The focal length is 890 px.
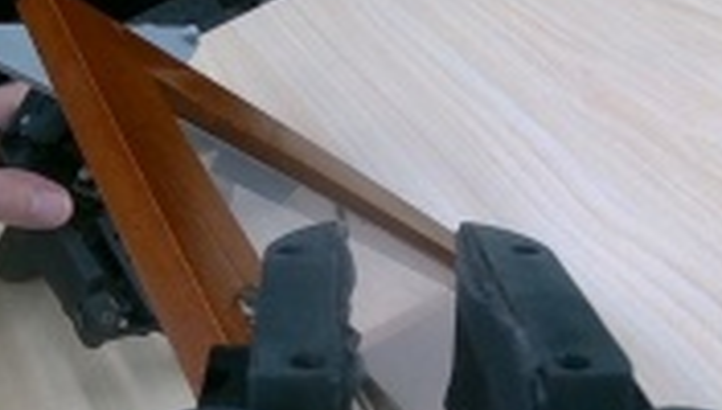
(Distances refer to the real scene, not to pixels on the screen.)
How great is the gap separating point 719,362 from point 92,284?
0.795ft

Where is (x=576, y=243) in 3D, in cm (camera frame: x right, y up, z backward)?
(9.4, -1.7, -39.5)

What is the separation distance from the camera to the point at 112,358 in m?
0.40

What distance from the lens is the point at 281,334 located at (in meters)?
0.08

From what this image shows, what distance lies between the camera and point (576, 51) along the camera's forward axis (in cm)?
48.1

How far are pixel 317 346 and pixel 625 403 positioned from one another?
1.08 inches

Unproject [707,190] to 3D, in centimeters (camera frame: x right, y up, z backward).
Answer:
(15.3, 0.6, -40.1)

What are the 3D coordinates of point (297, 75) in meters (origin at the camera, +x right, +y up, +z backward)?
(-0.037, 0.073, -0.512)

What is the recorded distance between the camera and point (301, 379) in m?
0.08

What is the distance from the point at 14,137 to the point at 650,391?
26.4cm

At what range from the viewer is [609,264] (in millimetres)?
384

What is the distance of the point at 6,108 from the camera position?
14.36 inches

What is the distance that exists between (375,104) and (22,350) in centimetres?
21.8

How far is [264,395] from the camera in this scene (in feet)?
0.25

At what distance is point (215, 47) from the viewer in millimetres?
544

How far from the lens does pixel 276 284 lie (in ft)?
0.30
